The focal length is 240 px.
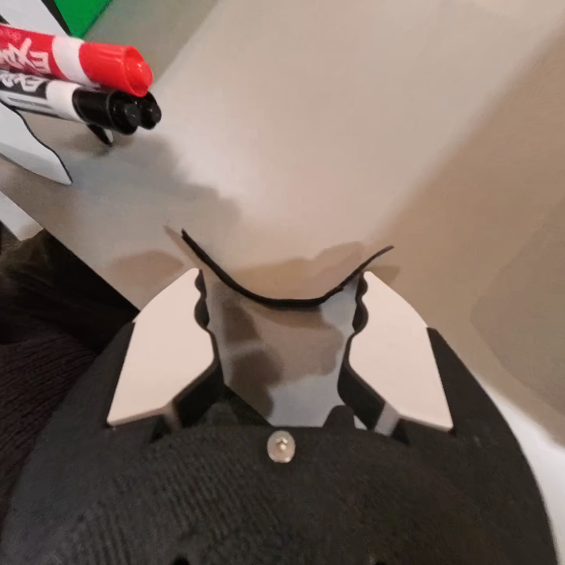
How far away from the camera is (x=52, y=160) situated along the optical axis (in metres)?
0.150

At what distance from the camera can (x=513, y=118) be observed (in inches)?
6.11

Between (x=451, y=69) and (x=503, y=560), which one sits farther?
(x=451, y=69)

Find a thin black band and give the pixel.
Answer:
(275,301)

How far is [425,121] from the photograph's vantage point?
0.162m

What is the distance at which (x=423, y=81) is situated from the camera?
166 mm

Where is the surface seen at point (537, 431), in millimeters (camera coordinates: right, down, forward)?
(139, 81, 129)

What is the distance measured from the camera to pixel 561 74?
6.12 inches

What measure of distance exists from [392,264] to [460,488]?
0.396ft

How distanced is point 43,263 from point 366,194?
314 mm

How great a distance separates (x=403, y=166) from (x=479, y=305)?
0.100 meters

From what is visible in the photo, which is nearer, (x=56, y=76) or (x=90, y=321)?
(x=56, y=76)

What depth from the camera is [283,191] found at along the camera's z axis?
0.546 ft

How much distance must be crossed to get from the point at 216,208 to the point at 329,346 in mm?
123

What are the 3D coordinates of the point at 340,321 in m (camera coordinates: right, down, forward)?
(0.037, 0.024, 0.150)

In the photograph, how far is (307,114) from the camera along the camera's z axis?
0.566 feet

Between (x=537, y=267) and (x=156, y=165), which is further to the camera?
(x=156, y=165)

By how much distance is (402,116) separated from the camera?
0.164 m

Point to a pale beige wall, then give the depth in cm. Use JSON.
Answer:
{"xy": [336, 122], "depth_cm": 16.9}
